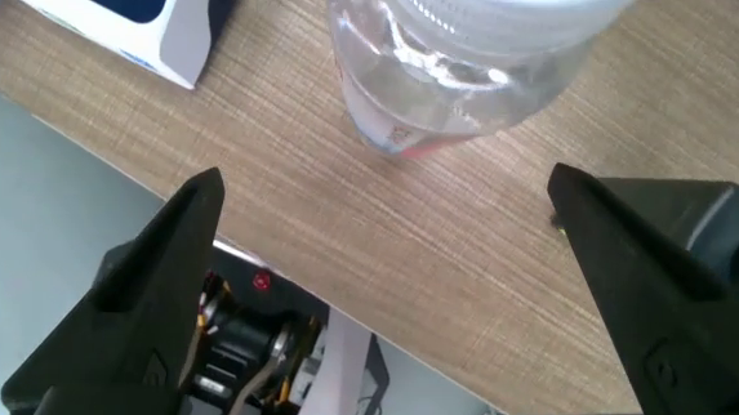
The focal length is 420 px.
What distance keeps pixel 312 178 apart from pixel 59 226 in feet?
3.416

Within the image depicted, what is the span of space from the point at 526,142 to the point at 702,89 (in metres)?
0.109

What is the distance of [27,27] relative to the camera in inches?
9.29

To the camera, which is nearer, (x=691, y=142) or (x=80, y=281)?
(x=691, y=142)

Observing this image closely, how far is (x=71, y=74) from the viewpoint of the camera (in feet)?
0.784

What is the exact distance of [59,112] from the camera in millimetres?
240

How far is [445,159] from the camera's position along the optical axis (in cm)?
25.3

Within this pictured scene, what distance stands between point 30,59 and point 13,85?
1.8 centimetres

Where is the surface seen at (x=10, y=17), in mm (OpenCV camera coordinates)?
(-211, -112, 235)

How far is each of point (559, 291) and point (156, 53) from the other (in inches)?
10.06

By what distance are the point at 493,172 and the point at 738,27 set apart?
16.7 cm

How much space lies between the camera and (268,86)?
0.245 m

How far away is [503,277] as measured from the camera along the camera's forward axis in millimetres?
258

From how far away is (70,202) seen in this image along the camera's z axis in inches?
39.06

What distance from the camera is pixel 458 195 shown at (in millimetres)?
254

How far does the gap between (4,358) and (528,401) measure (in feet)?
4.155

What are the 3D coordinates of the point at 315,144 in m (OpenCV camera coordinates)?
(-0.032, -0.037, 0.248)

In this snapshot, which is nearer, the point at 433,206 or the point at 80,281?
the point at 433,206

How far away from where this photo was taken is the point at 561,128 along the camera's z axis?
25.7cm

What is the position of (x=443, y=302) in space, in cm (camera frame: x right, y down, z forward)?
(4.4, 5.7, 25.7)

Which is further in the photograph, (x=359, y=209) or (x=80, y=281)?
(x=80, y=281)
